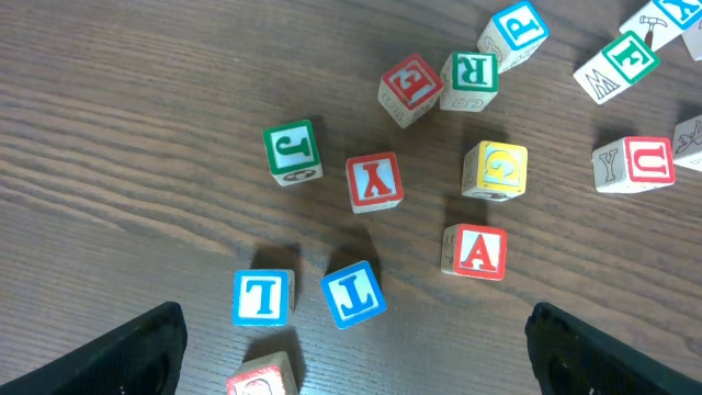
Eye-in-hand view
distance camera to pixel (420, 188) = 24.4 cm
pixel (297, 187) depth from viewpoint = 24.2 cm
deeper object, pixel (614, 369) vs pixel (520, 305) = pixel (520, 305)
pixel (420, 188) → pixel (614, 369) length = 18.5 cm
